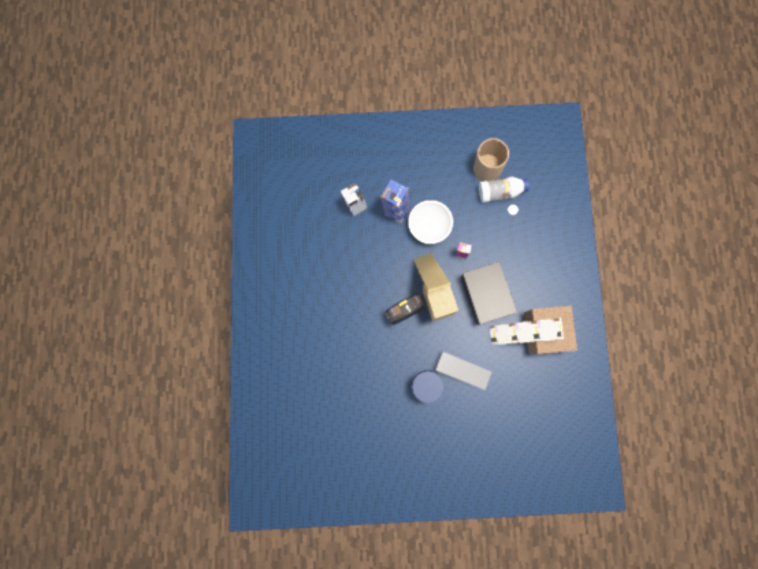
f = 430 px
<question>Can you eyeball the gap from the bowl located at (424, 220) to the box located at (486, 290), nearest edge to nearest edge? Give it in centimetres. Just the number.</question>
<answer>9.0</answer>
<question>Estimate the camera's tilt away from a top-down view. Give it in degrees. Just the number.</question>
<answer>10</answer>
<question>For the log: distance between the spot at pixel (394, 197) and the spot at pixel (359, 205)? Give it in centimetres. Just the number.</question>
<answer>12.5</answer>
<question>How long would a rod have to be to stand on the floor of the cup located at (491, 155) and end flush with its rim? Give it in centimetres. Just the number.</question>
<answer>7.6</answer>
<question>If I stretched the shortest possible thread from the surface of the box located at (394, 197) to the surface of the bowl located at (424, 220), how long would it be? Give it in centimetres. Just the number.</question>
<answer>1.5</answer>
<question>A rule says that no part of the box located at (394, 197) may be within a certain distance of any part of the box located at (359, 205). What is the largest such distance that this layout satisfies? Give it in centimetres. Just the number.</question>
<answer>4.7</answer>
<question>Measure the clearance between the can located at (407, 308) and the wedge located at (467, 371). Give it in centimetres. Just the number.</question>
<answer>10.4</answer>
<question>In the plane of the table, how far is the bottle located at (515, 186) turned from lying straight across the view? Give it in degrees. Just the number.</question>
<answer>9</answer>
